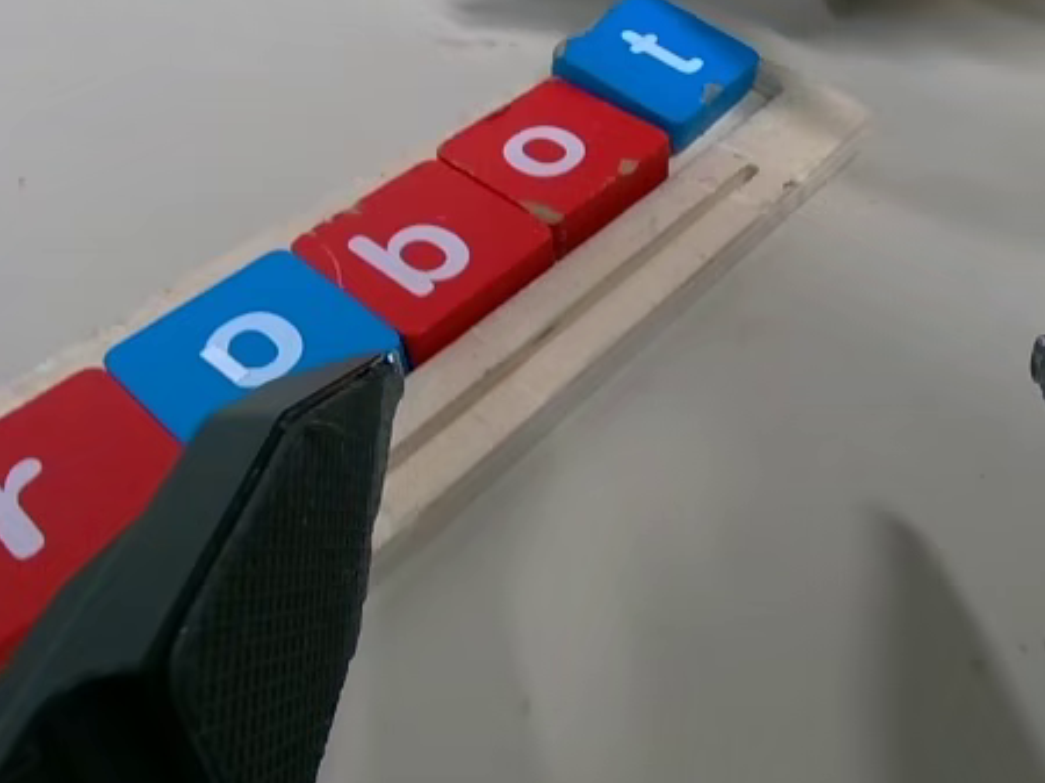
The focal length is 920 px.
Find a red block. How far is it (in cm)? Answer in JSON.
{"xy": [8, 512], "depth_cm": 11.1}
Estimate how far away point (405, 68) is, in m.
0.193
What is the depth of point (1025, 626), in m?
0.113
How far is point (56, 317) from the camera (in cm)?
14.2
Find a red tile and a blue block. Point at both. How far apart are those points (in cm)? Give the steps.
Red tile: at (433, 249), depth ≈ 14.4 cm
Blue block: at (272, 324), depth ≈ 13.3 cm
Offset across the image ≈ 2.4 cm
Depth offset = 14.4 − 13.3 = 1.1 cm
Distance = √(offset across the image² + depth offset²) = √(2.4² + 1.1²) = 2.6 cm
